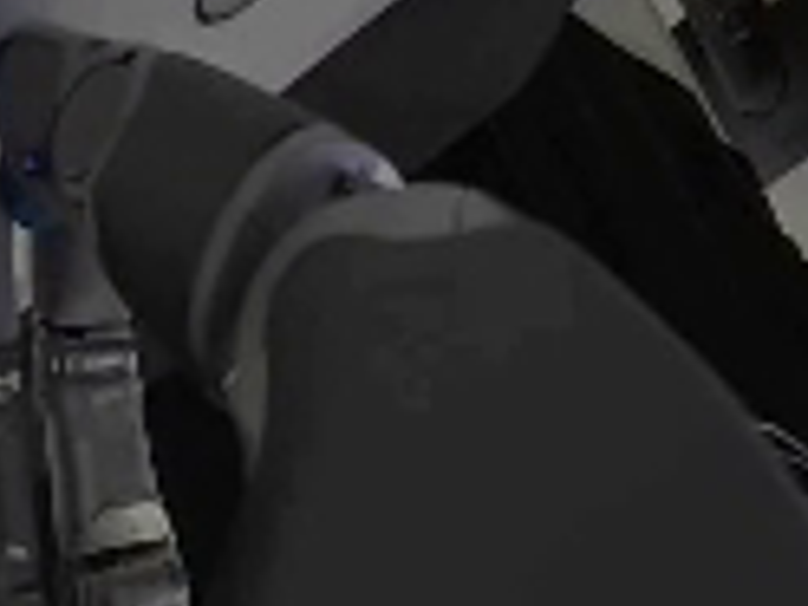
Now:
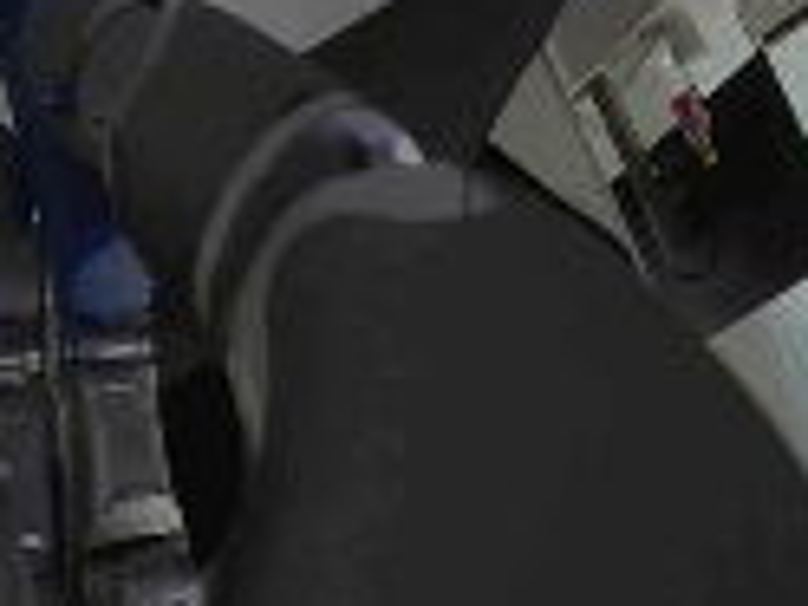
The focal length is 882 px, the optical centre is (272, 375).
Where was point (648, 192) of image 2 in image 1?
[711, 36]
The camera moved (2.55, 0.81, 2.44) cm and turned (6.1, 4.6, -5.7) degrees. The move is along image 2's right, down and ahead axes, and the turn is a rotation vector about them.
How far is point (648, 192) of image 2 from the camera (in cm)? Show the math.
In image 1: (711, 36)
Lens distortion: too large to triangulate
Depth by eye ~ 153.4 cm
